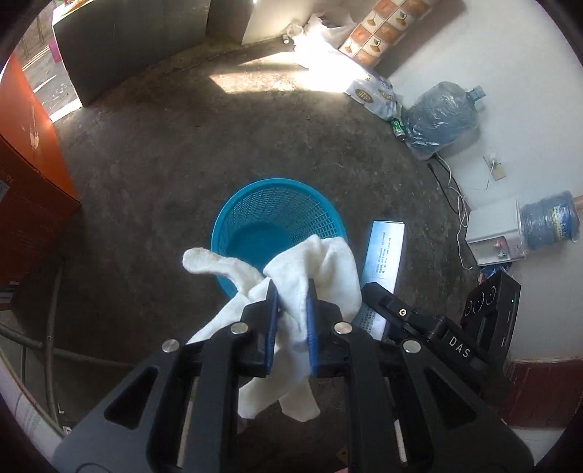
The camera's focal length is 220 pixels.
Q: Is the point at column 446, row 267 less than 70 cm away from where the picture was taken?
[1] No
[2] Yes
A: [1] No
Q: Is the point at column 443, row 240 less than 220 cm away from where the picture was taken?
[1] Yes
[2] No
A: [1] Yes
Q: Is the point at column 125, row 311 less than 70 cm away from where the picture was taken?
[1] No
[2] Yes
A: [2] Yes
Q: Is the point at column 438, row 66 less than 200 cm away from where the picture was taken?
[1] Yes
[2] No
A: [1] Yes
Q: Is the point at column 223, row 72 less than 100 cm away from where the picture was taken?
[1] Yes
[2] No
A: [1] Yes
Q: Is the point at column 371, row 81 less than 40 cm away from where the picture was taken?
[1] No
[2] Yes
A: [1] No
